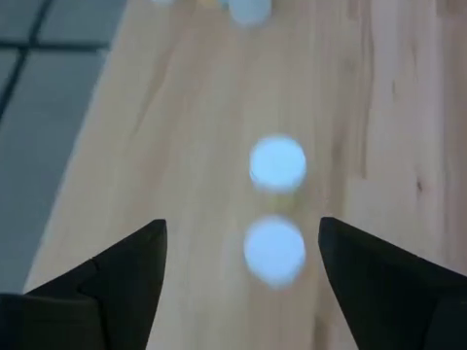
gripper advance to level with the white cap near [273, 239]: 0.02 m.
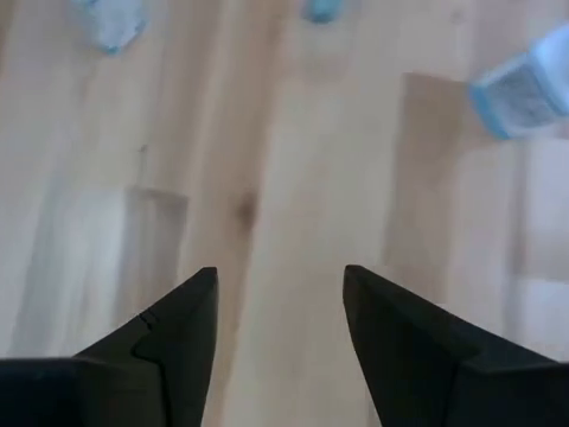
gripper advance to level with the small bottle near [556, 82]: 0.13 m.
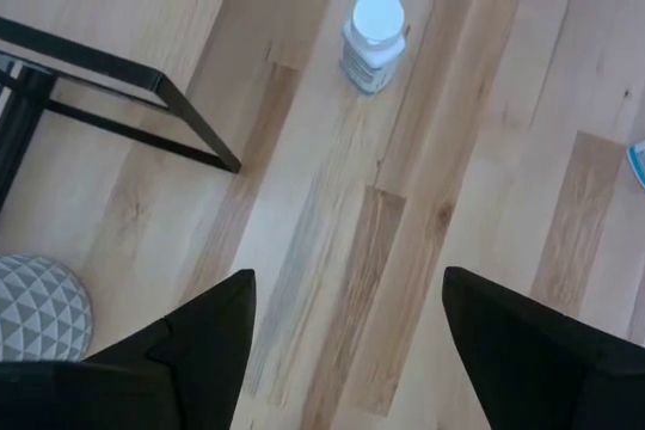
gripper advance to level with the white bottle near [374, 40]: 0.22 m.
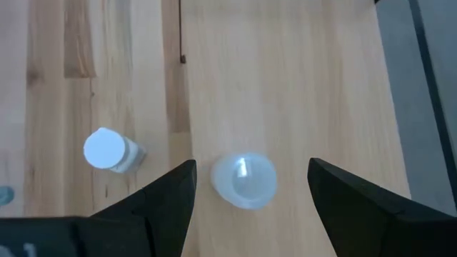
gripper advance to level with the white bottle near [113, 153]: 0.11 m.
